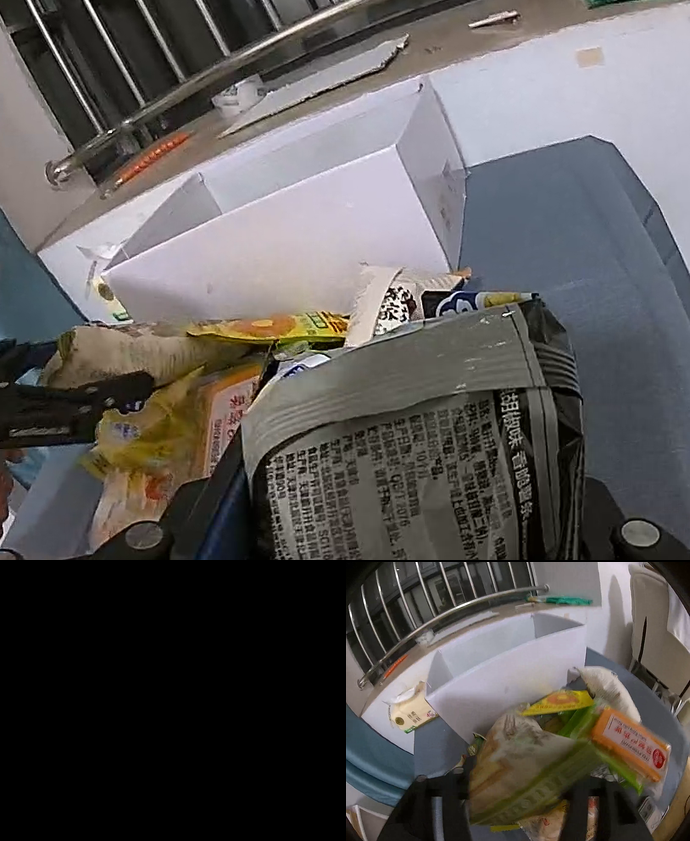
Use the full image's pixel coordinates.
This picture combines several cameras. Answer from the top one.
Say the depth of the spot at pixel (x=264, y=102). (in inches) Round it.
32 inches.
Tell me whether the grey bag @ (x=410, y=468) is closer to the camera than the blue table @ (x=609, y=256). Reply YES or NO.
YES
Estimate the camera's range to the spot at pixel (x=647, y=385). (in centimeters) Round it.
About 24 centimeters.
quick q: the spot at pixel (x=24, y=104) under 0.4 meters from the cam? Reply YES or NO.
NO
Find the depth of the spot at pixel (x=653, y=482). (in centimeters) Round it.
The spot at pixel (x=653, y=482) sits about 19 centimeters away.
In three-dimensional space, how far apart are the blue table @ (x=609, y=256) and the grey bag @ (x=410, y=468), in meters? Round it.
It comes to 0.31 meters.
